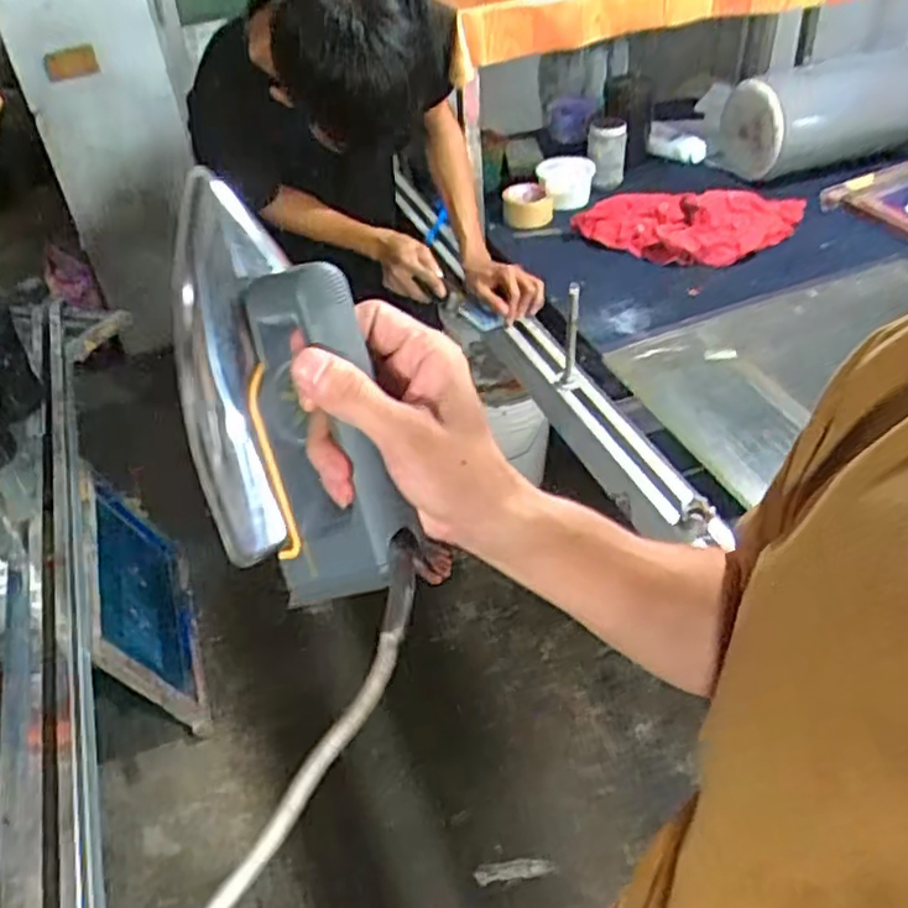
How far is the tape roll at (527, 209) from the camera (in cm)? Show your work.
Edges: (502, 206), (553, 206)
Real span ≈ 9.7 cm
Span in pixels = 553 - 502 = 51 px
Focal length ≈ 800 px
Distance from the camera = focal length · real span / span in pixels = 800 · 9.7 / 51 = 152.2 cm
